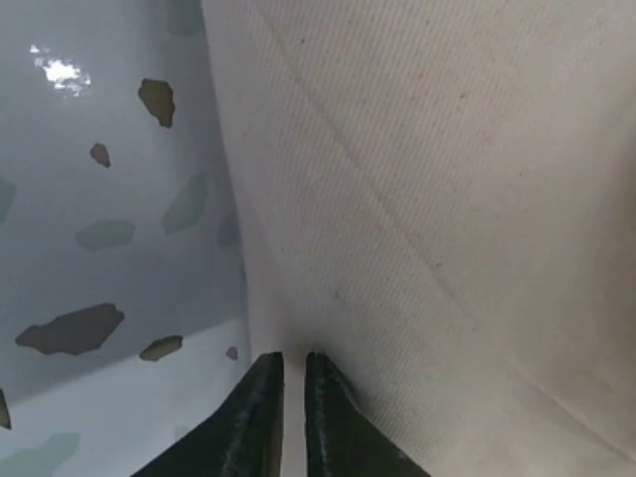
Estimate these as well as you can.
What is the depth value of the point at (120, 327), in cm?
14.2 centimeters
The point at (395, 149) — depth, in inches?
4.8 inches
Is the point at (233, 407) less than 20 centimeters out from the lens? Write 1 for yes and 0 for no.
1
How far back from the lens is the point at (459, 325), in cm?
14.8 centimeters
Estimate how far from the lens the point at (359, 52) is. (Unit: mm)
111 millimeters
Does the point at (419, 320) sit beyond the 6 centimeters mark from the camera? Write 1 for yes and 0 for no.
1
